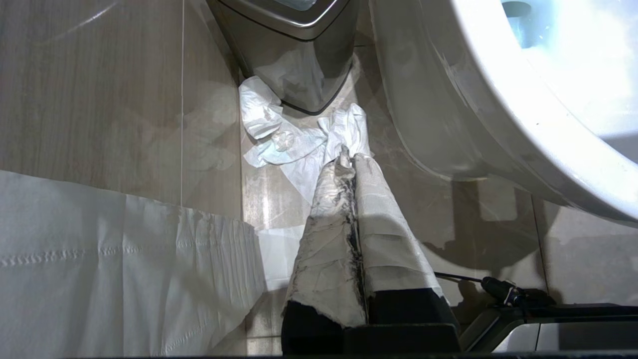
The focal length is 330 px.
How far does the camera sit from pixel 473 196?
0.664 m

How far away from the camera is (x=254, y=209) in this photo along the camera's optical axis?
2.104 feet

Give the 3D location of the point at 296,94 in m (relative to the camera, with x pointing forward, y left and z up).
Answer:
(0.631, 0.046, 0.175)

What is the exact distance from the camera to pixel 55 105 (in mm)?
206

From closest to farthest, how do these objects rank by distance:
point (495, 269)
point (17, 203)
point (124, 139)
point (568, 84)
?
point (17, 203), point (124, 139), point (568, 84), point (495, 269)

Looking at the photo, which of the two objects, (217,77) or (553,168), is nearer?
(553,168)

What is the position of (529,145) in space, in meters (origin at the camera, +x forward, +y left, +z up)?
(0.234, -0.152, 0.028)

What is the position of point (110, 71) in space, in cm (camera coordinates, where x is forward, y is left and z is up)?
(26.1, 17.1, 9.2)

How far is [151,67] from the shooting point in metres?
0.324

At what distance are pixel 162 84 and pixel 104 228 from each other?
0.569ft

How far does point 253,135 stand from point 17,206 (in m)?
0.491

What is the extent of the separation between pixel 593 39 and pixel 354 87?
1.354 feet

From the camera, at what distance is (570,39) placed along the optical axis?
0.439m

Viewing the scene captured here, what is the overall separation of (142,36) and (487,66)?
1.014 ft

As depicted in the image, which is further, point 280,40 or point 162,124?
point 280,40

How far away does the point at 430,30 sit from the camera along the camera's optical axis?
28.1 centimetres

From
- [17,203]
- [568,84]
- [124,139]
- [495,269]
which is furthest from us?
[495,269]

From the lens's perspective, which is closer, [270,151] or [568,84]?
[568,84]

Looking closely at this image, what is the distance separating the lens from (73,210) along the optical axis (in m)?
0.215

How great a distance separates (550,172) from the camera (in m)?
0.236

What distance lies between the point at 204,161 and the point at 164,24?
172 millimetres

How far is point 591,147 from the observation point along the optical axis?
0.739ft

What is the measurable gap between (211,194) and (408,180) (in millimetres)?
399
